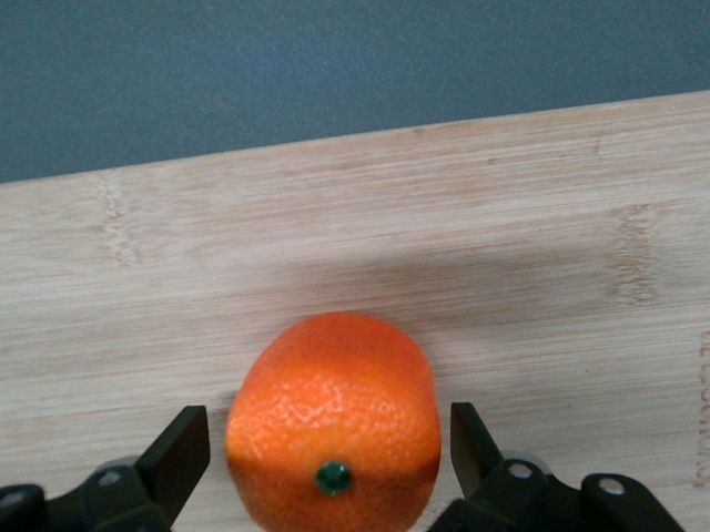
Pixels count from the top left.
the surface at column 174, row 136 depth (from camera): 16.0 cm
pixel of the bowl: not visible
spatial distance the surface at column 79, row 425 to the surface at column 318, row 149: 14.6 cm
